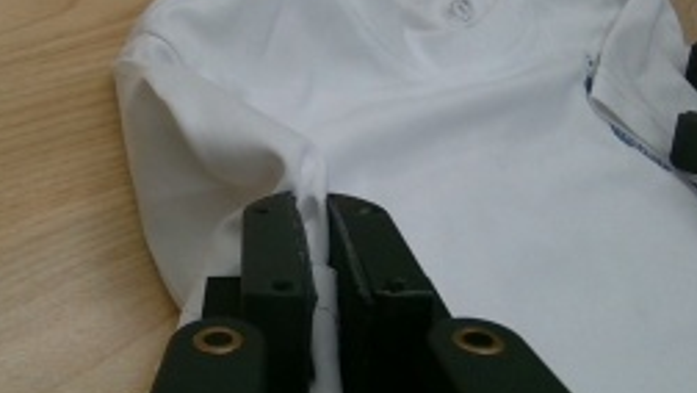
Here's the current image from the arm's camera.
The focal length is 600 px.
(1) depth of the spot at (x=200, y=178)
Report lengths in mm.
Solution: Around 133 millimetres.
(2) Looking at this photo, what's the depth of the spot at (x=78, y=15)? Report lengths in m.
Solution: Somewhere near 0.161 metres.
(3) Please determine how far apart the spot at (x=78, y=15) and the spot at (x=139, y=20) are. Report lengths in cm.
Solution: Around 1.9 centimetres, point to point.
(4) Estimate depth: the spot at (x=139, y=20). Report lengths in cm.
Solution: It's roughly 16.0 centimetres from the lens.
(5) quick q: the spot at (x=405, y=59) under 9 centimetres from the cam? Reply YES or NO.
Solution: NO
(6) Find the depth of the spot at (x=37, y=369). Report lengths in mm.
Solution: Looks like 111 millimetres.
